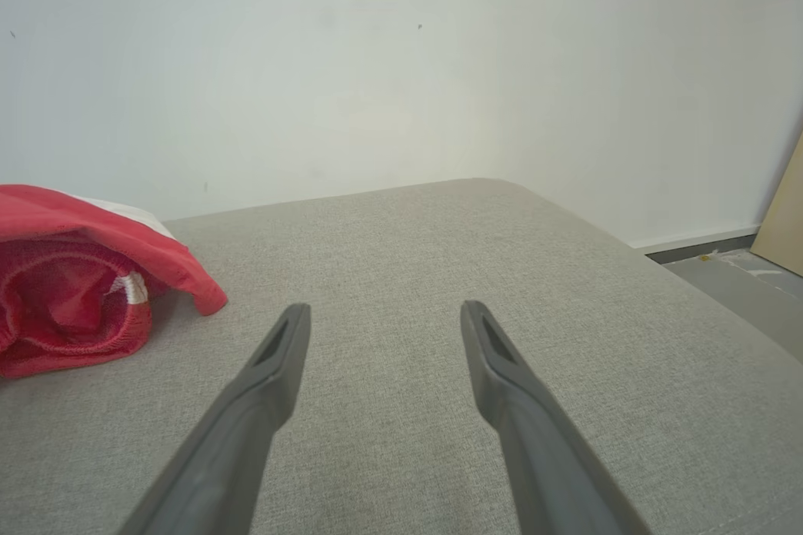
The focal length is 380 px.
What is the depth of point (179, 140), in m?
0.579
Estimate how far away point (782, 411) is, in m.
0.205
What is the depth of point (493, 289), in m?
0.294
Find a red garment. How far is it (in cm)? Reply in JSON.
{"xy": [31, 265], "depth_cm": 20.2}
